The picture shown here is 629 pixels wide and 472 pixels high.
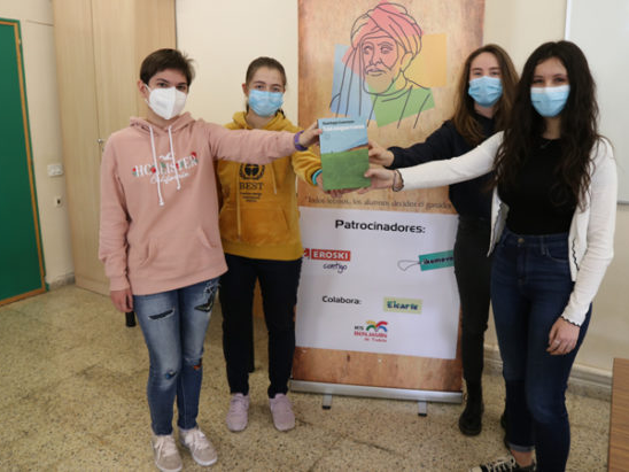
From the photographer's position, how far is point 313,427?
2.50 metres

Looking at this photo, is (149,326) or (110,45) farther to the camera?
(110,45)

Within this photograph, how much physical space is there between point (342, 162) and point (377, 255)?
0.82 metres

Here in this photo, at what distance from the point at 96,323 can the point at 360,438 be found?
86.1 inches

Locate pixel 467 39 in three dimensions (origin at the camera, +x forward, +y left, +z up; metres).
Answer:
(2.28, -0.68, 0.87)

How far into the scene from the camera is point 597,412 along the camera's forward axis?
2621 millimetres

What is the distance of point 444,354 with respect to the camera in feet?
8.63

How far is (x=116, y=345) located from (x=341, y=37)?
2.34 meters

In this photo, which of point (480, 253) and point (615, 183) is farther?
point (480, 253)

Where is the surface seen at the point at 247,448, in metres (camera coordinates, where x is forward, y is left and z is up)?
(2.35, 0.30, -0.95)

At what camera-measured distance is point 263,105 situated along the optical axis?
2.07 meters

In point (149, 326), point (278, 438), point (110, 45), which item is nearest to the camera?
point (149, 326)

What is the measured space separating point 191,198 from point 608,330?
7.29ft

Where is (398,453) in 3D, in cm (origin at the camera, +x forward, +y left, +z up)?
(232, -38, -97)

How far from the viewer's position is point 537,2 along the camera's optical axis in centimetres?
255

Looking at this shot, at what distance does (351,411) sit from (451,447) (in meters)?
0.52

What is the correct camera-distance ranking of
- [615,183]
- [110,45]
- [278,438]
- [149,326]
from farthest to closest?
[110,45]
[278,438]
[149,326]
[615,183]

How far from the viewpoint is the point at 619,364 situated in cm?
144

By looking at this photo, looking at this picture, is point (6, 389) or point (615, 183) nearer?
point (615, 183)

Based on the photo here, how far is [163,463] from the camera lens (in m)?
2.17

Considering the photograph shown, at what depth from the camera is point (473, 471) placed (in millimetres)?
2149

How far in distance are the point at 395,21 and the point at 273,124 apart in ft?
2.48

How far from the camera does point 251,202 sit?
2.16 m
